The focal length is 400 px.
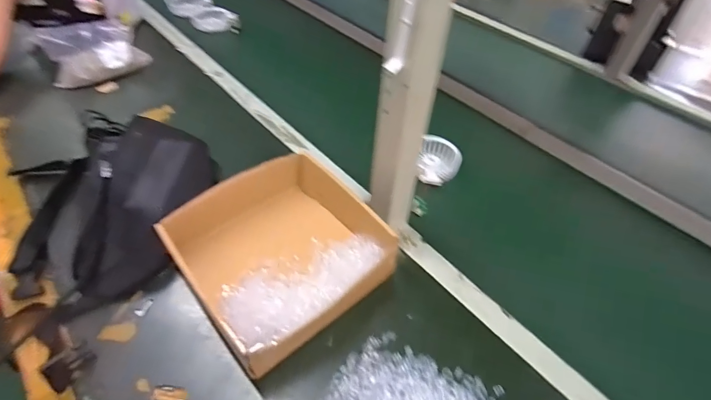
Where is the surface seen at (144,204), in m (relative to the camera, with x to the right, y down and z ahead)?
(-0.263, 0.005, 0.510)

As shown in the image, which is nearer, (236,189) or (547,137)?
(236,189)

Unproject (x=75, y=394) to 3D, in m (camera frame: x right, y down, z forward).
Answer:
(-0.272, 0.188, 0.407)

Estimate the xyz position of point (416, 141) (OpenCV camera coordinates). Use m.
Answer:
(0.072, -0.068, 0.453)

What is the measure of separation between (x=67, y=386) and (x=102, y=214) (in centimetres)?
18.3

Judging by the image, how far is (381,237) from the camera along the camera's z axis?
0.472m

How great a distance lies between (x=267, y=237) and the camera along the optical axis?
1.769ft

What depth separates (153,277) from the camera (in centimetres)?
49.2

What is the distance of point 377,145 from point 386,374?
252mm

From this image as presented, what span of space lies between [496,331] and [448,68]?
113.2 cm

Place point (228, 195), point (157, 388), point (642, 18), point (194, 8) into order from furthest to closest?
1. point (194, 8)
2. point (642, 18)
3. point (228, 195)
4. point (157, 388)

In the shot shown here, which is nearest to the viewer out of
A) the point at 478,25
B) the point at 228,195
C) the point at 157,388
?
the point at 157,388

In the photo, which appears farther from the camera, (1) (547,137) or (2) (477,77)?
(2) (477,77)

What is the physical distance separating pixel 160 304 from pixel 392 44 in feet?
1.278

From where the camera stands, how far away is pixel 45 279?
48.5 centimetres

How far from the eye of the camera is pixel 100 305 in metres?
0.463

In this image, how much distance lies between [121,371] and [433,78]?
0.438 metres

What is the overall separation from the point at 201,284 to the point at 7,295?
211mm

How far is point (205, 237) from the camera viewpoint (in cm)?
49.4

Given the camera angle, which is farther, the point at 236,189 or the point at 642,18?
the point at 642,18

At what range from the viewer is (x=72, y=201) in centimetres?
54.9

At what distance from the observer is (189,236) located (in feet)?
1.577

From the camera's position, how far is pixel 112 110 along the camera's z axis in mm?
734
